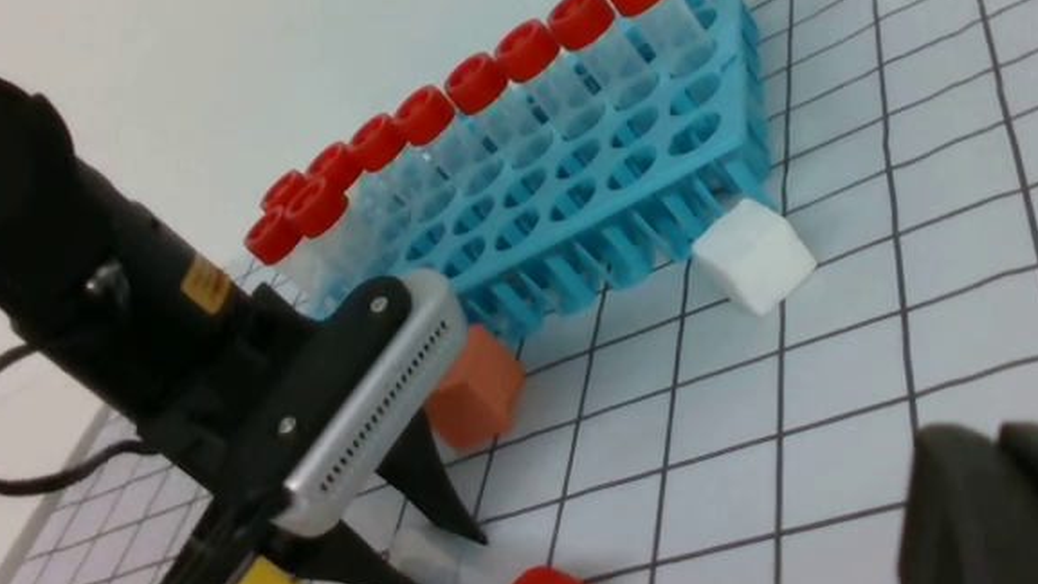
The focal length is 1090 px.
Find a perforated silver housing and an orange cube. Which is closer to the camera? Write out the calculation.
Perforated silver housing: at (366, 413), depth ≈ 31.4 cm
Orange cube: at (474, 386), depth ≈ 44.3 cm
Compare the depths: 31.4 < 44.3
Closer to the camera: perforated silver housing
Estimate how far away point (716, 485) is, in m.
0.365
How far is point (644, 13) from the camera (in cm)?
46.1
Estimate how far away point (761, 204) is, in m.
0.416
